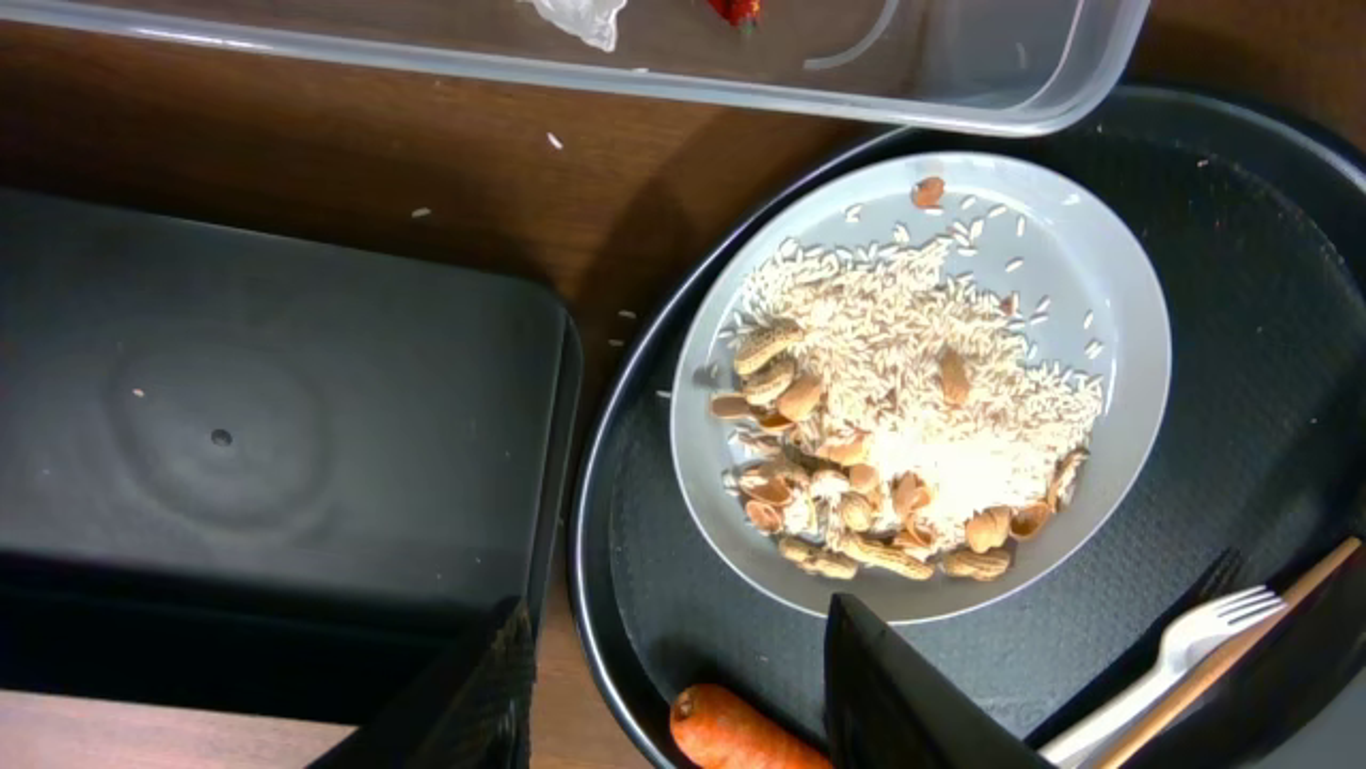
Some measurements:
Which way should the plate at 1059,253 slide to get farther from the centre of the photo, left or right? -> right
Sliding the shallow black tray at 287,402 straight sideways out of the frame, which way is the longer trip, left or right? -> right
